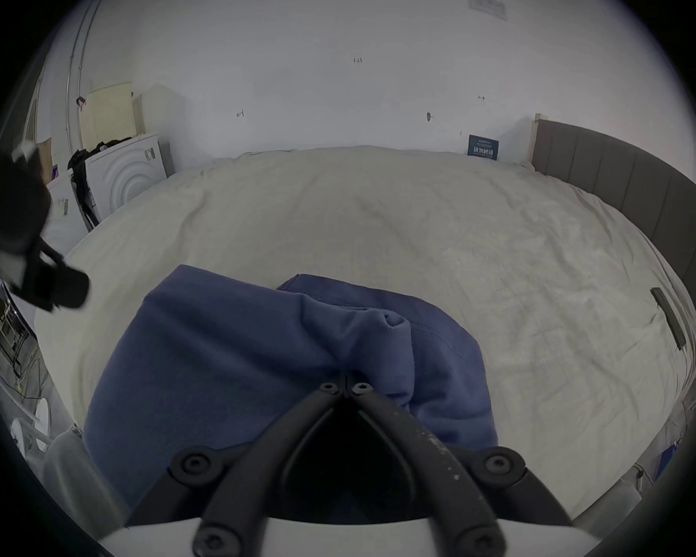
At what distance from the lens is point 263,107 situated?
33.53 inches

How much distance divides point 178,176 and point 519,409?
4.393 ft

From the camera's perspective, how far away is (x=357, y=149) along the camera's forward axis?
81.0 centimetres

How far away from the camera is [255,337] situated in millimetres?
117

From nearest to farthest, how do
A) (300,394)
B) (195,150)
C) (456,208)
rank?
(300,394) < (456,208) < (195,150)

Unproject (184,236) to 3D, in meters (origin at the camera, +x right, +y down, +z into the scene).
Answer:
(-0.245, -0.063, 0.267)

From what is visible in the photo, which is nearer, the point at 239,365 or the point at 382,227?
the point at 239,365

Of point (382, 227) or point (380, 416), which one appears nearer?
point (380, 416)

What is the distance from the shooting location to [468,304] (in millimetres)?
163

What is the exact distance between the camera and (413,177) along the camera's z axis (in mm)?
421

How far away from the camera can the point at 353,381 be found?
0.10 metres

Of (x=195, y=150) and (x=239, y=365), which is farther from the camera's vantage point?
(x=195, y=150)

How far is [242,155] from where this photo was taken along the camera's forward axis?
3.228 feet

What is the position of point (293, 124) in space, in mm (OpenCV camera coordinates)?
(-277, -780, 911)

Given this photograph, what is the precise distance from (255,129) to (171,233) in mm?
998

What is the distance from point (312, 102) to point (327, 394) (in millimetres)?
1189

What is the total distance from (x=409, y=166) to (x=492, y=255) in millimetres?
414

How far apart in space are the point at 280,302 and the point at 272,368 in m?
0.04

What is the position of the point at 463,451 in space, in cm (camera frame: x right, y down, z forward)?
(3.9, 5.8, 5.1)

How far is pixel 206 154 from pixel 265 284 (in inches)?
54.75

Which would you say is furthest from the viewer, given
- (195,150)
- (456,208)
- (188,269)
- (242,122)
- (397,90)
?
(195,150)

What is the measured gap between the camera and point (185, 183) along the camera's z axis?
0.58 meters

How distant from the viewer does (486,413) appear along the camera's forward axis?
91mm
